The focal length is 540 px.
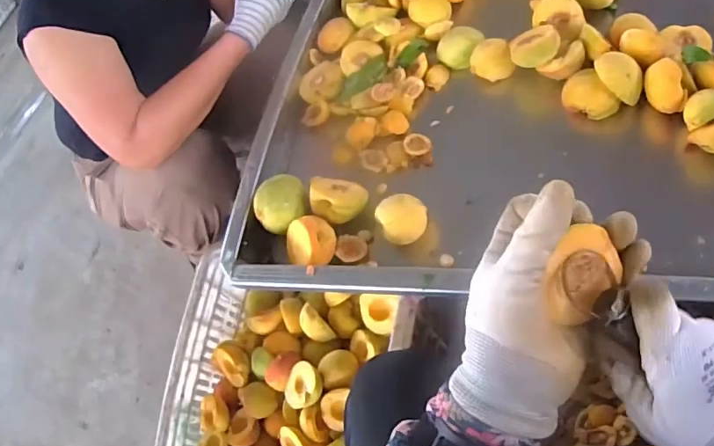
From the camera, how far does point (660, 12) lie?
59.7 centimetres

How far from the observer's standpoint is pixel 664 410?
242 millimetres

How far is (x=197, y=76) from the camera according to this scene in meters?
0.68

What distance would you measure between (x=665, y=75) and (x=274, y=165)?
1.495 feet

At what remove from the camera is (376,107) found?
25.80 inches

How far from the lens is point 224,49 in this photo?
0.68 meters

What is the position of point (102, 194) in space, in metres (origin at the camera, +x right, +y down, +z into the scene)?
(-0.495, -0.069, 0.960)

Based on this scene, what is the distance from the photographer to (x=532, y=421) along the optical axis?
270 mm

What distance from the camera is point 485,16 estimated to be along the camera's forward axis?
0.73 metres

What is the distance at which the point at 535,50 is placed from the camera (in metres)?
0.57

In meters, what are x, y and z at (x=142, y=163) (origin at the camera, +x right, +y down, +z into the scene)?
(-0.314, -0.092, 0.736)

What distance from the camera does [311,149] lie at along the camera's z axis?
28.66 inches

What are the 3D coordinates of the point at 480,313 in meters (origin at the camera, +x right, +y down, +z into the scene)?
(0.066, 0.049, 0.283)
